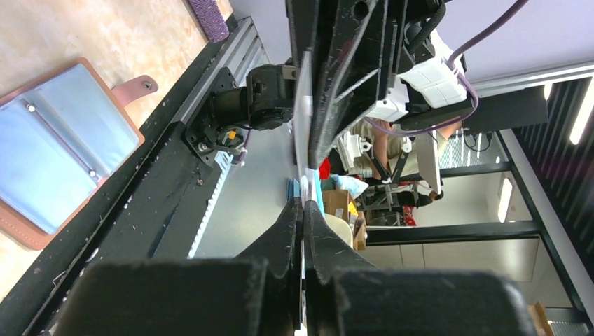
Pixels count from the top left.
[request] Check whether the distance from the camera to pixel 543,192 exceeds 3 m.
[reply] yes
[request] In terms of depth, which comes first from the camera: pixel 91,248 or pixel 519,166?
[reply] pixel 91,248
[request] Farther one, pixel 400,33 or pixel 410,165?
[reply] pixel 410,165
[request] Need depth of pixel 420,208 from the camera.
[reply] 4.86 m
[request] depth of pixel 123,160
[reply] 0.32 m
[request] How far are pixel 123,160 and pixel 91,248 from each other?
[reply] 0.09 m
